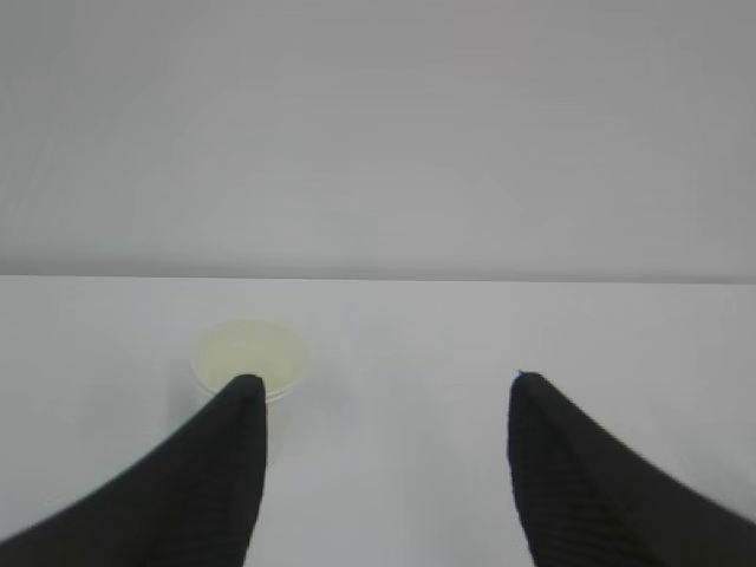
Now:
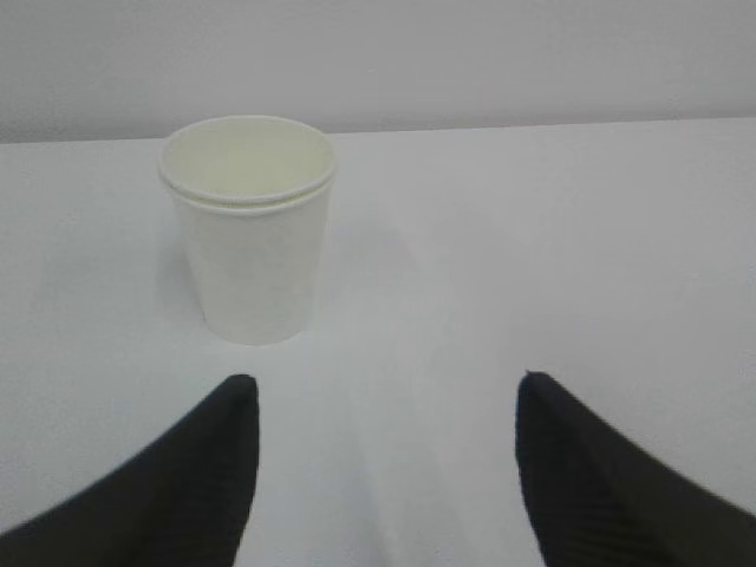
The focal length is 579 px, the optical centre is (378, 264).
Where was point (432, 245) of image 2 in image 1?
[372, 395]
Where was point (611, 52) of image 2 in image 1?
[528, 232]
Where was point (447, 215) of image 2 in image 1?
[386, 367]
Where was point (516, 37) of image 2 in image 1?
[455, 218]
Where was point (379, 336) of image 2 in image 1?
[323, 476]
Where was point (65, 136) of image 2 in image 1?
[89, 266]
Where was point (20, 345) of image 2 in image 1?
[61, 470]
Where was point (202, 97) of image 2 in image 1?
[205, 245]
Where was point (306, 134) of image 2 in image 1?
[286, 334]
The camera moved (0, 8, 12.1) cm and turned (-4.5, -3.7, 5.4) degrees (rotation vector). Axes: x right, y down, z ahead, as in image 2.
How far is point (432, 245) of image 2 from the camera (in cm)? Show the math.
Same point in image 1: (372, 395)
Lens distortion: small
With the camera's turn undone = (372, 395) rotated by (4.5, 3.7, -5.4) degrees = (419, 346)
Shift in y = 346 - 245 = 101 px
Pixels from centre = 346 - 264 = 82 px
Depth = (focal length * move down - pixels from centre * move ahead) / shift = (579 * 8 - 82 * 12.1) / 101 = (4632 - 992.2) / 101 = 3639.8 / 101 = 36.0 cm
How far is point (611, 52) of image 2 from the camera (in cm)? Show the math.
Same point in image 1: (528, 232)
Lens distortion: small
With the camera's turn undone = (528, 232) rotated by (4.5, 3.7, -5.4) degrees = (564, 169)
Shift in y = 169 - 52 = 117 px
Pixels from centre = 169 - 264 = -95 px
Depth = (focal length * move down - pixels from centre * move ahead) / shift = (579 * 8 - (-95) * 12.1) / 117 = (4632 - (-1149.5)) / 117 = 5781.5 / 117 = 49.4 cm
